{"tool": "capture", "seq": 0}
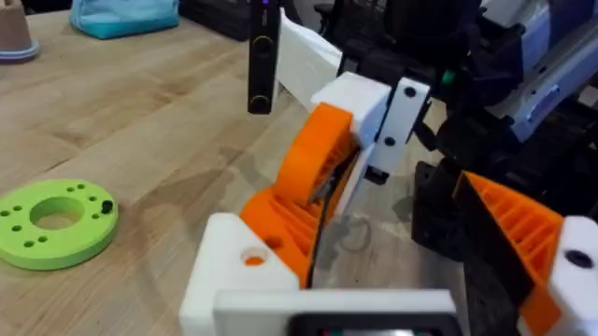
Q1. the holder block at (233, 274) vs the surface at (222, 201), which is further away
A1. the surface at (222, 201)

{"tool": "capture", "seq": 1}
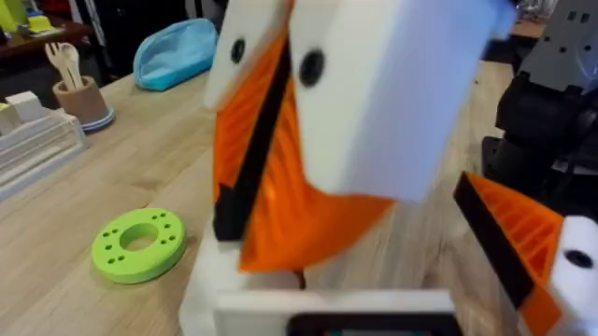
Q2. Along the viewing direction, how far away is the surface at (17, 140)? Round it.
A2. 17 inches

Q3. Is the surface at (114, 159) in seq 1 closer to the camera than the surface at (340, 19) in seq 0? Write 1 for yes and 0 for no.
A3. 1

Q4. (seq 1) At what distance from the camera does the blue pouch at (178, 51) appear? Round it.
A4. 27 inches

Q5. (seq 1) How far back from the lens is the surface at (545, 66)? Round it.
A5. 13 inches

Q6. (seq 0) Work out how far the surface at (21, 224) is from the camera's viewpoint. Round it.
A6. 10 inches

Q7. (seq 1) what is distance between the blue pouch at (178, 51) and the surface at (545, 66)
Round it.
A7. 24 inches

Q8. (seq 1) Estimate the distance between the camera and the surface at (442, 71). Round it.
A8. 4 inches

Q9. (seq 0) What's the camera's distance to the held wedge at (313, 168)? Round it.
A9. 6 inches

